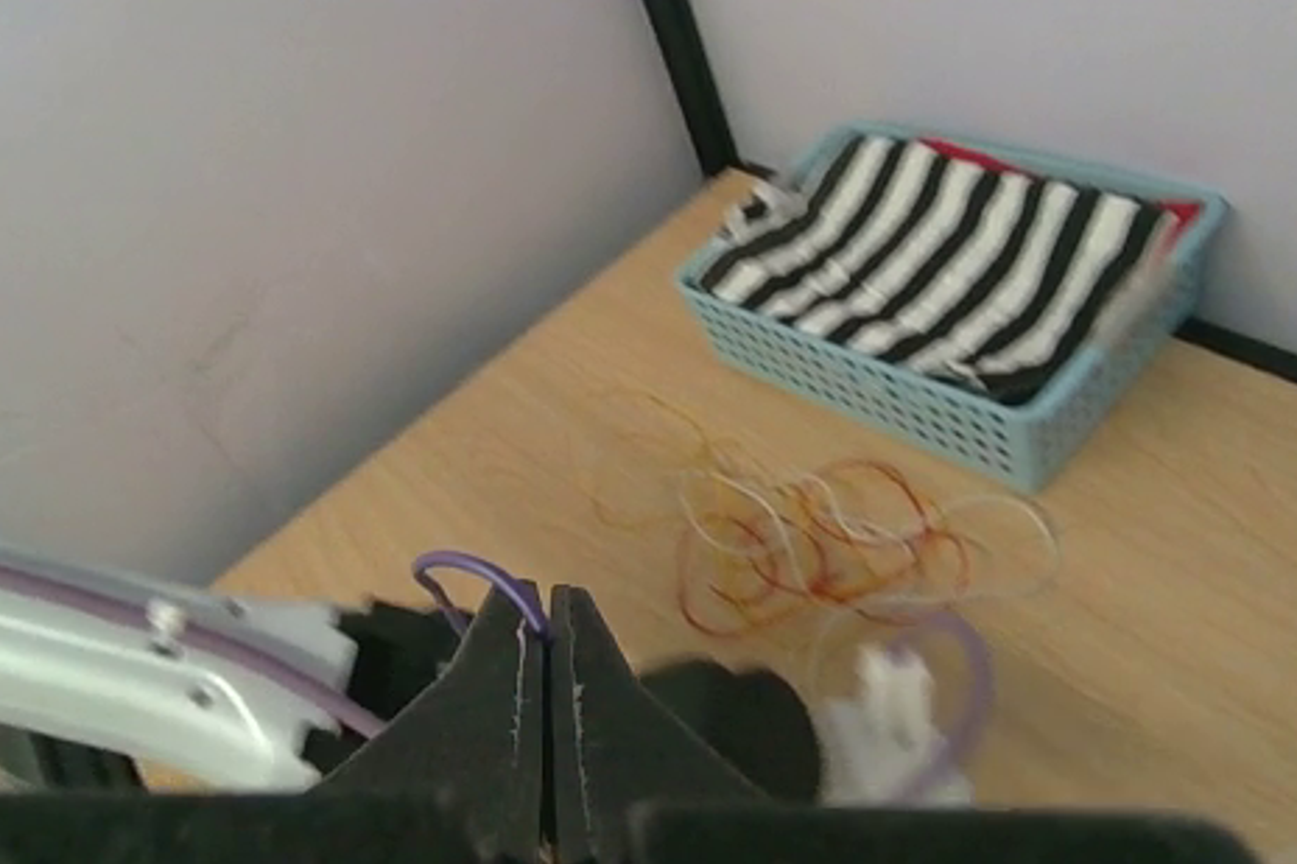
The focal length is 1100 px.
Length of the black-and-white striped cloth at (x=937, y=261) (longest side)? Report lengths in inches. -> 10.3 inches
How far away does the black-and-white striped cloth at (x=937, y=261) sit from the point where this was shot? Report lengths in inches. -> 29.1 inches
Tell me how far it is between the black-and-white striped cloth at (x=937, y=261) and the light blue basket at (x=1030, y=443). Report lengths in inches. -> 7.0 inches
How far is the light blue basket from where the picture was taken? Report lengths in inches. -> 24.2 inches
